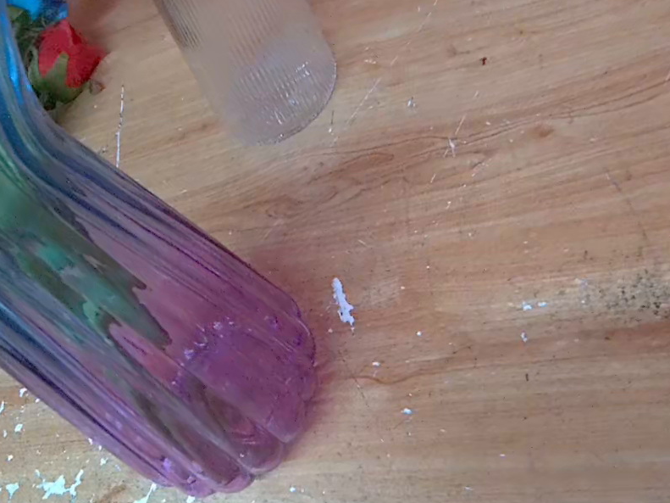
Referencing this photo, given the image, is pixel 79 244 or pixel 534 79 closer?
pixel 79 244

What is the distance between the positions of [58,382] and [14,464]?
0.641 feet

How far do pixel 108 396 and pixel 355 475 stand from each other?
122 millimetres

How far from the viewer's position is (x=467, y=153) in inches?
12.76

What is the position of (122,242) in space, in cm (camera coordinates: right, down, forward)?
(-6.8, -0.3, 17.6)

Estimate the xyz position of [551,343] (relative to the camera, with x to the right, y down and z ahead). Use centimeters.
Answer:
(9.5, 3.9, 25.9)

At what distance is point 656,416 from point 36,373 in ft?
0.76

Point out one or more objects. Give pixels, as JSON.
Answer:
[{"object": "purple-tinted glass vase", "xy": [113, 320]}]

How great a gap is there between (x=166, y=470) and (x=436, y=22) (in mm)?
302

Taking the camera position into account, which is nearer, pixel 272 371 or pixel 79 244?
pixel 79 244

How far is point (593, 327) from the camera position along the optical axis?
25.7cm

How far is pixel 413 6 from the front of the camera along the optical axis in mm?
396

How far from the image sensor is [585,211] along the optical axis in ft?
0.93

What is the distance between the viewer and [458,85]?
1.145 feet

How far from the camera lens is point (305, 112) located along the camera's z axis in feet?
1.22

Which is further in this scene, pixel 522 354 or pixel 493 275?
pixel 493 275

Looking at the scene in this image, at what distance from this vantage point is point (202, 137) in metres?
0.41

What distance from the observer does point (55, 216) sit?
0.15m
